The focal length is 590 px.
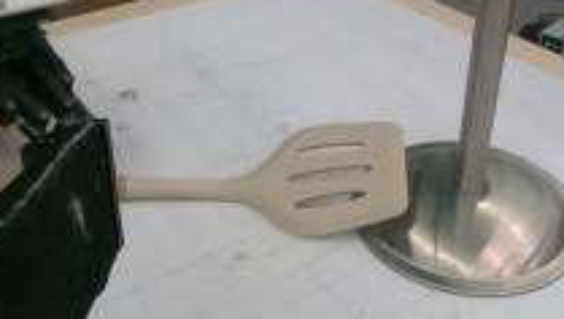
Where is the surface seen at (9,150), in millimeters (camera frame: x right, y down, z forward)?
(-220, -8, 478)

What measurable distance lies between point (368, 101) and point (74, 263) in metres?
0.438

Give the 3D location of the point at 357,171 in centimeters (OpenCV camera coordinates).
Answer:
(4.9, 0.7, 38.4)

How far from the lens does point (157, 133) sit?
1.582ft

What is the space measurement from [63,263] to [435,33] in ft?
1.898

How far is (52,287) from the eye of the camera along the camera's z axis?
0.077 metres

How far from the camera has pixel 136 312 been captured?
0.334 m

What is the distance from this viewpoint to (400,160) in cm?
37.6

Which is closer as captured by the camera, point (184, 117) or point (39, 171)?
point (39, 171)

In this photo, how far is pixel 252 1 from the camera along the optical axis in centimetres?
70.9

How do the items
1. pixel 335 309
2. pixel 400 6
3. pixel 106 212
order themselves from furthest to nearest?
pixel 400 6, pixel 335 309, pixel 106 212

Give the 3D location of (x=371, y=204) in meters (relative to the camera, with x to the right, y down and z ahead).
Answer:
(0.055, 0.027, 0.362)

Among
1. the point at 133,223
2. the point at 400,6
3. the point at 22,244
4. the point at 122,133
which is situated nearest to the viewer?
the point at 22,244

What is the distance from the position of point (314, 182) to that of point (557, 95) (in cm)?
24.8

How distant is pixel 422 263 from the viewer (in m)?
0.344

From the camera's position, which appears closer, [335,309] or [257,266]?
[335,309]

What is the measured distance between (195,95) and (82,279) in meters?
0.452

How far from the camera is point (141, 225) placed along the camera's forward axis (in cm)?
39.2

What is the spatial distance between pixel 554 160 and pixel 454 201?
10.2 centimetres

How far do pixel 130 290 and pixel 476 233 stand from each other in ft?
0.684

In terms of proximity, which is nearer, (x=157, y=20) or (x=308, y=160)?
(x=308, y=160)

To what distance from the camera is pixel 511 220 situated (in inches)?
14.46

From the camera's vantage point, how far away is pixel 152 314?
1.091 feet
